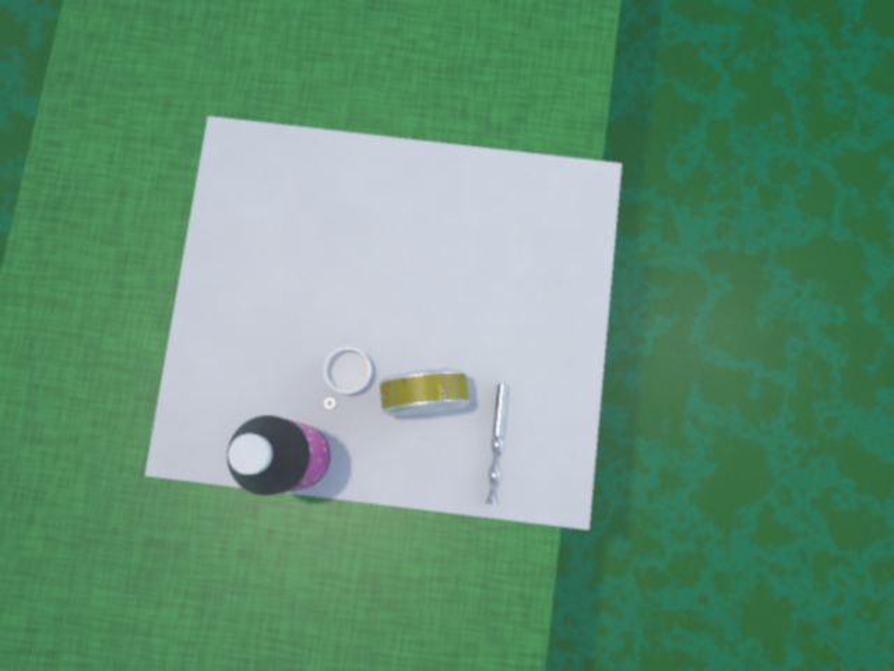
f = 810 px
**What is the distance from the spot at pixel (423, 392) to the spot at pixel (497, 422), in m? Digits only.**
0.106

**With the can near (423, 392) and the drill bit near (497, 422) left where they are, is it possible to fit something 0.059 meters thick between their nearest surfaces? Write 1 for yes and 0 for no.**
0

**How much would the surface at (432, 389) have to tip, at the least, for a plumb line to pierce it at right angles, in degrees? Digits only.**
11

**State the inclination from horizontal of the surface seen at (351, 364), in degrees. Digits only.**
0

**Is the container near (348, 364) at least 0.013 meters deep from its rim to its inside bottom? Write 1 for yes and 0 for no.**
1

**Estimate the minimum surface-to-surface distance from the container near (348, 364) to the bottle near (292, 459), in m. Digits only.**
0.043

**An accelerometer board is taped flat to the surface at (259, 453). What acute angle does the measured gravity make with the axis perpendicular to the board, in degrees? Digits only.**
2

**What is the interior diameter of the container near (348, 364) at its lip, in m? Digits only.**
0.042

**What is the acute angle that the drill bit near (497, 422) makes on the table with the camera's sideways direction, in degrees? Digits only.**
84

